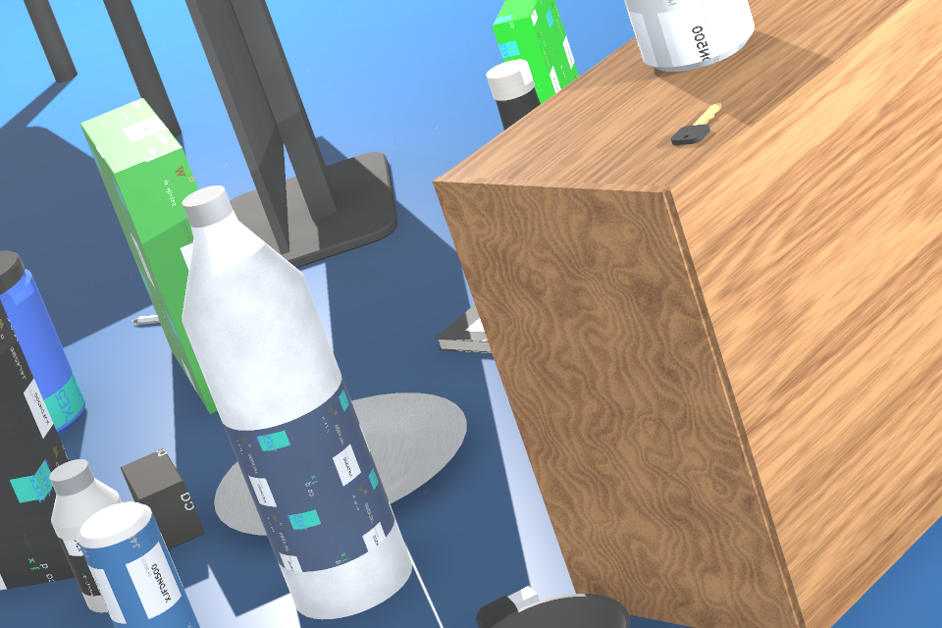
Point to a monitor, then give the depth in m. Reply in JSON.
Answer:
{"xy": [275, 119], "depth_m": 2.511}

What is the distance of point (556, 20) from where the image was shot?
2.353m

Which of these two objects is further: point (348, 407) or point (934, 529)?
point (348, 407)

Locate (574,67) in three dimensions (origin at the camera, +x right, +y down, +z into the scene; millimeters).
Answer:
(92, -218, 2379)

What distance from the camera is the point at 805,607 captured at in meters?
1.646

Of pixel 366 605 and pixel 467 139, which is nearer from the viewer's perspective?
pixel 366 605

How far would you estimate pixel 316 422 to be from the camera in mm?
1815

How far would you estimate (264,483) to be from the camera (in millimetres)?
1834

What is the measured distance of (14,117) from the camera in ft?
10.506

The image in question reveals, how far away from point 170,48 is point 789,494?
177.4 centimetres

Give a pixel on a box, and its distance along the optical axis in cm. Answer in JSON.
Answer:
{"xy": [164, 497], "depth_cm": 203.3}

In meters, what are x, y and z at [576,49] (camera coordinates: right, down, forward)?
(0.109, -0.274, 2.786)

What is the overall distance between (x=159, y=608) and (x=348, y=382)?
0.449m

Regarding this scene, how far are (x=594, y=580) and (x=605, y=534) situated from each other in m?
0.048

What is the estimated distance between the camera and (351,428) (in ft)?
6.041

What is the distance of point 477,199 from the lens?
164.0 centimetres

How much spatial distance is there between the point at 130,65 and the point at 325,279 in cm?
57.5

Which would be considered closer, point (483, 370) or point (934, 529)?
point (934, 529)

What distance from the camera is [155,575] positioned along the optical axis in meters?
1.802
